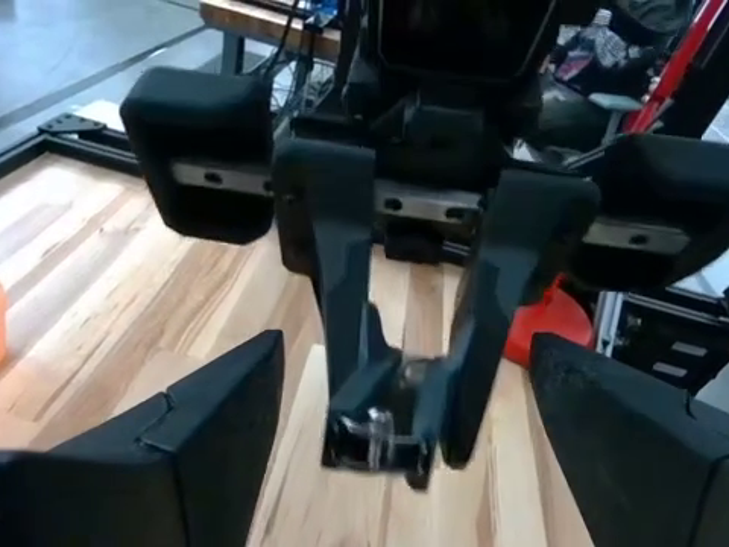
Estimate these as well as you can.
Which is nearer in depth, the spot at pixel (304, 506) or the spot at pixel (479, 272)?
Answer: The spot at pixel (479, 272)
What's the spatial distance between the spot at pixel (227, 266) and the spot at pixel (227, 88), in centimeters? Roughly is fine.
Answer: 42 cm
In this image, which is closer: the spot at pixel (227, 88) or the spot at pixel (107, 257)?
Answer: The spot at pixel (227, 88)
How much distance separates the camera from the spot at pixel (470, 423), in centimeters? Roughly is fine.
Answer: 12 cm
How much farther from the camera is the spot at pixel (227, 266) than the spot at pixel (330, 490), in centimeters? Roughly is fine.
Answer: 18 cm
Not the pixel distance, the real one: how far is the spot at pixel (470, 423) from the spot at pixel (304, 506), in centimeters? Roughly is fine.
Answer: 29 cm
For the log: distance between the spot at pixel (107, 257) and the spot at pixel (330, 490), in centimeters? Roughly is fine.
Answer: 34 cm
